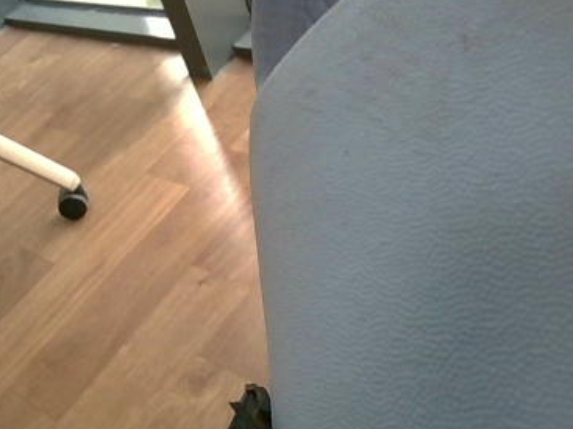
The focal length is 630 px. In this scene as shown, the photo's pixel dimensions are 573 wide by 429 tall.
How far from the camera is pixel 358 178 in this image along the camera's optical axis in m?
0.08

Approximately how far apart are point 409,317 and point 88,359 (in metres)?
0.78

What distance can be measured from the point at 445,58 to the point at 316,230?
2.5 centimetres

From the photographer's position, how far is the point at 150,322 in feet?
2.64

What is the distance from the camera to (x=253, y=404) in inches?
3.11

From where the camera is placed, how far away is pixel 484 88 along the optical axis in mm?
72

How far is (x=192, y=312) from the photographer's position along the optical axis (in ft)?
2.63

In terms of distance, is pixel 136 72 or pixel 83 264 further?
pixel 136 72

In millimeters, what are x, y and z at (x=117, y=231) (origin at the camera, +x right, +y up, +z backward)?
(-263, -26, -956)

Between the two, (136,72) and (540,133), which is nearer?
(540,133)

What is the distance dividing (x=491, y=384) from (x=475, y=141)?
0.03 meters

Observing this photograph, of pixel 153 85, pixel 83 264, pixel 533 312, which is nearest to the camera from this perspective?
pixel 533 312

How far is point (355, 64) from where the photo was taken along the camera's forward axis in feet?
0.27

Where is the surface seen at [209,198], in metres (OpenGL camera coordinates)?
(-0.119, 0.024, -0.965)

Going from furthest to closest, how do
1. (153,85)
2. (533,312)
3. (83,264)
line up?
1. (153,85)
2. (83,264)
3. (533,312)

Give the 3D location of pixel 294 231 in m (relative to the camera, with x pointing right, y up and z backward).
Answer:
(0.001, -0.002, -0.083)

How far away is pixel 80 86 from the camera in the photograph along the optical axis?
53.17 inches

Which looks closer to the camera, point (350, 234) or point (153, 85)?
point (350, 234)

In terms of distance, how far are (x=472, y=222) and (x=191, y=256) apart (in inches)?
32.62

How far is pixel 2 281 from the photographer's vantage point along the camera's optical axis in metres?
0.93

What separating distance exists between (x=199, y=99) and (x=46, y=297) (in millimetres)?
496

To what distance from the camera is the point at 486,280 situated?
0.07 metres
